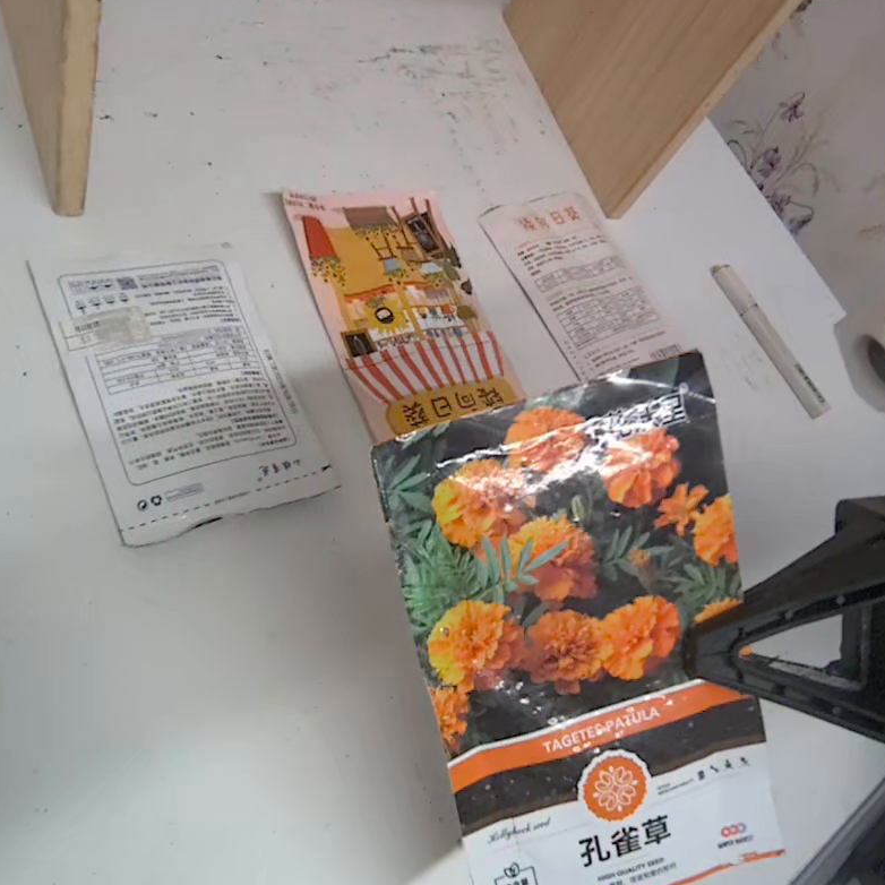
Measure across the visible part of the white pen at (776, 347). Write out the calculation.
True size ≈ 13.0 cm
Edge pixels: (719, 265), (821, 413)
Size in pixels = √((821 − 719)² + (413 − 265)²) = 180 px
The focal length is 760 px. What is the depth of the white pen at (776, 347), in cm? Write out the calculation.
Depth = focal length × true size ÷ size in pixels = 760 × 13.0 ÷ 180 = 54.9 cm
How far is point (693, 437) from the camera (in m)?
0.251
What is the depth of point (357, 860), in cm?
31.4
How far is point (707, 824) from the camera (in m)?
0.267
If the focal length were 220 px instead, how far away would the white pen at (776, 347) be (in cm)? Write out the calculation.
Depth = focal length × true size ÷ size in pixels = 220 × 13.0 ÷ 180 = 15.9 cm
